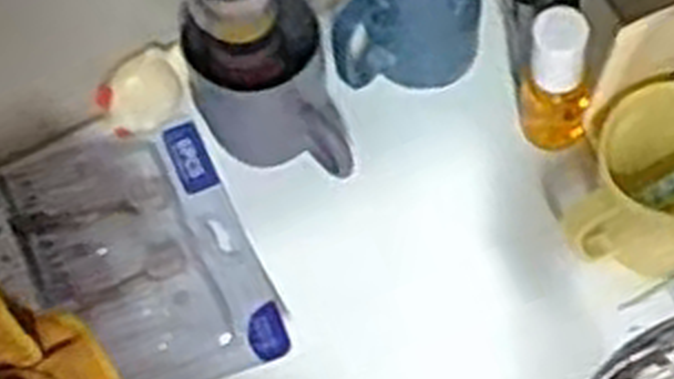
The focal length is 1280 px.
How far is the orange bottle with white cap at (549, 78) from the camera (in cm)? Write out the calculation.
Edge pixels: (554, 5), (554, 152)
True size ~ 8.9 cm
Apparent size = 152 - 5 = 147 px
Distance from the camera = focal length * true size / apparent size = 1280 * 8.9 / 147 = 77.5 cm
